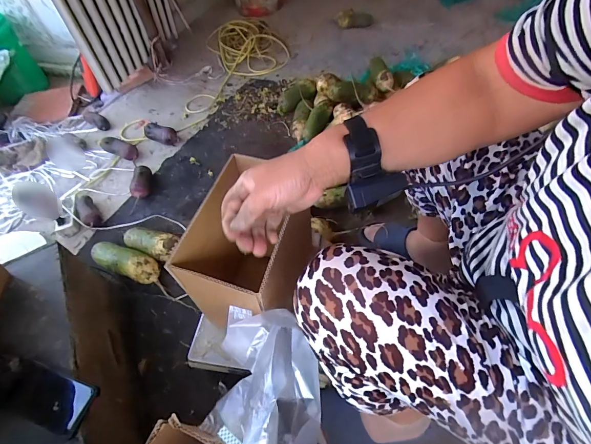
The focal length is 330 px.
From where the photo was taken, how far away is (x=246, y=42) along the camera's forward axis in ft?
4.371

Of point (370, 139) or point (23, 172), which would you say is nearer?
point (370, 139)

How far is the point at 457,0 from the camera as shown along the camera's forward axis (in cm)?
146.0

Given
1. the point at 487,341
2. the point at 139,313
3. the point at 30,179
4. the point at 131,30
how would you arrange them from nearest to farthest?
the point at 487,341 < the point at 139,313 < the point at 30,179 < the point at 131,30

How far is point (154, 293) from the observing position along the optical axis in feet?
2.757

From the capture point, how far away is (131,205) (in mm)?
1030

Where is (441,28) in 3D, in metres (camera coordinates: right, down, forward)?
(0.597, -0.787, 1.341)

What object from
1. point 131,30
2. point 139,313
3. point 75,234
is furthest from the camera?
point 131,30

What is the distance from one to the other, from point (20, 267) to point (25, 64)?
3.910 ft

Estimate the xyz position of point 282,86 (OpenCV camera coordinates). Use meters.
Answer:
(-0.047, -0.504, 1.227)

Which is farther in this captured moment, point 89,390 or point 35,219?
point 35,219

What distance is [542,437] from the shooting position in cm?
29.8

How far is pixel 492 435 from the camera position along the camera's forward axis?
0.325 m

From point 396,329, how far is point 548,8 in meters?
0.303

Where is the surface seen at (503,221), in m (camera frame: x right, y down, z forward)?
(0.281, -0.001, 0.445)

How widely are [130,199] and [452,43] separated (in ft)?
4.349

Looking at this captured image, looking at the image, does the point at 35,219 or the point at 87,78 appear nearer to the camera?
the point at 35,219

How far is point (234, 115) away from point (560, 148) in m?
1.081

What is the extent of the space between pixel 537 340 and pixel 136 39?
156.7 centimetres

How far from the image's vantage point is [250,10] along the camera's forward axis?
1.352 metres

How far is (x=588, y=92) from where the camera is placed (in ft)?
0.868

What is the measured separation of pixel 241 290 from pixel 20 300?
1.732ft

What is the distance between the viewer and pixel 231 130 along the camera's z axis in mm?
1170
